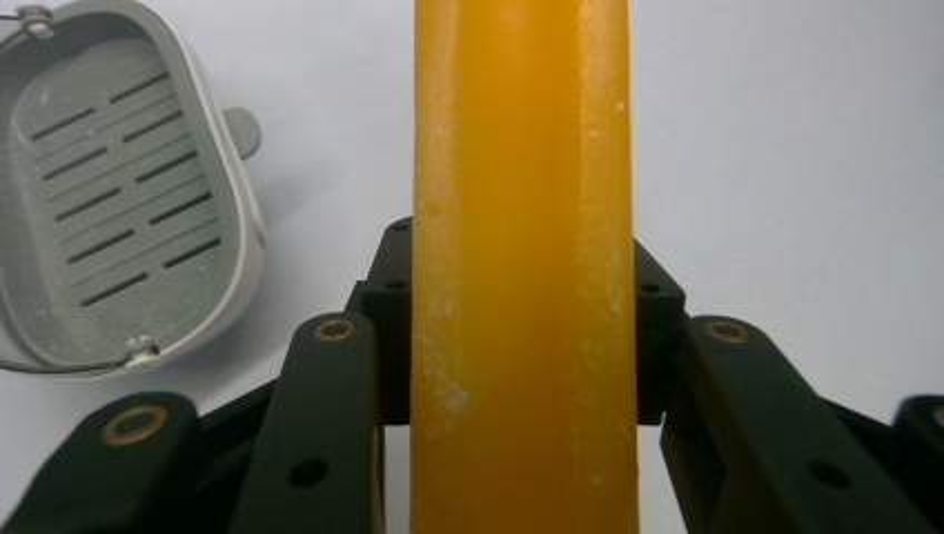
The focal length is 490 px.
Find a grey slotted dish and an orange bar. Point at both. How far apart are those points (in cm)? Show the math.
Grey slotted dish: pixel (121, 188), depth ≈ 16.5 cm
Orange bar: pixel (524, 268), depth ≈ 7.1 cm
Offset across the image ≈ 13.1 cm
Depth offset = 16.5 − 7.1 = 9.4 cm
Straight-line distance = √(offset across the image² + depth offset²) = √(13.1² + 9.4²) = 16.1 cm
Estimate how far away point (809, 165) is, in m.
0.255
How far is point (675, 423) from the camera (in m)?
0.079
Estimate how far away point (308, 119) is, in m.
0.218
